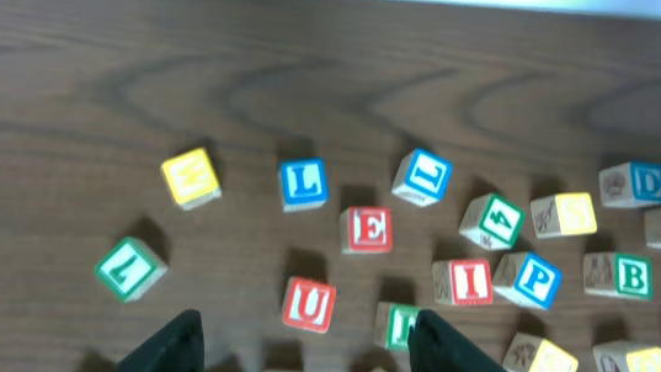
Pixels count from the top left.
Which way would a fan aimed from the wooden cube near (630, 362) at the wooden block near (131, 270) push the air, left or right as seen by the camera? -> Left
Reading the image from its top edge downward, does the wooden block near (131, 270) come before the wooden cube near (630, 362)? -> Yes
If the camera image were accidentally flipped horizontally once, which side of the gripper would the wooden block near (131, 270) be on, right or left? -> Right
If this photo were rotated 180 degrees, would the wooden cube near (630, 362) end up left of centre? -> Yes
